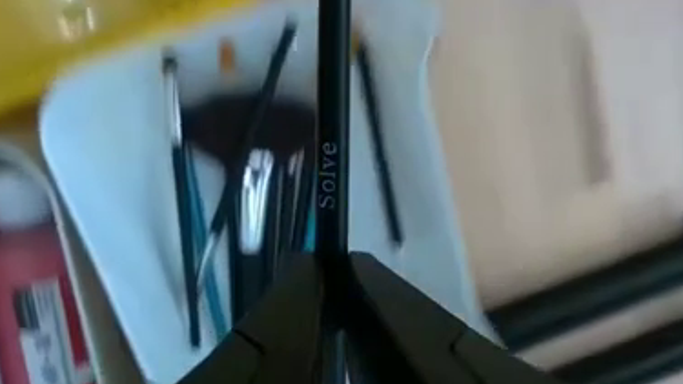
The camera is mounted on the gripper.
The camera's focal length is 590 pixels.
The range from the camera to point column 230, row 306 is 12 inches.
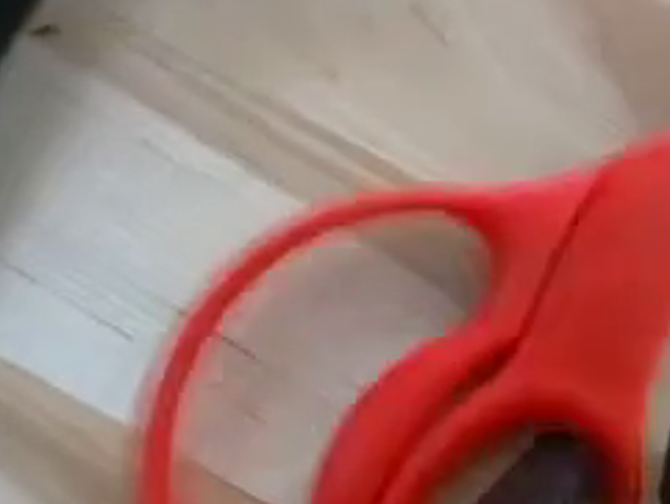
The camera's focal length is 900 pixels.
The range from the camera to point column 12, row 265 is 5 inches.
